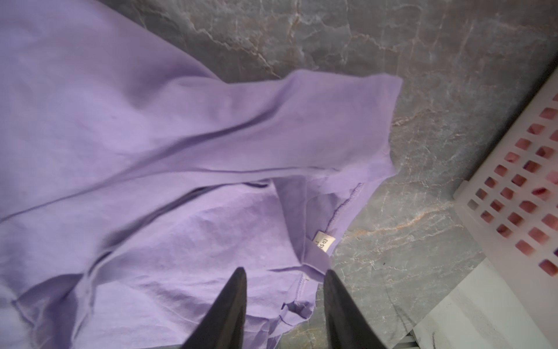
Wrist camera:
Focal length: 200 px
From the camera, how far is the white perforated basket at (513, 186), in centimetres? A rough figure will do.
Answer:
14 cm.
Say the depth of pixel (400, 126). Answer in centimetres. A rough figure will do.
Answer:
14 cm.
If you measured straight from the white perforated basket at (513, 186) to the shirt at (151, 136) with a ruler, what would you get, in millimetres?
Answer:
232 mm.
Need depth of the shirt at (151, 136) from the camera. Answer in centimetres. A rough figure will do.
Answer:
10 cm.
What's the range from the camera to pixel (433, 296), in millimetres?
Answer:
288 mm.
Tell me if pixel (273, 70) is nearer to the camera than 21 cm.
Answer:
Yes.
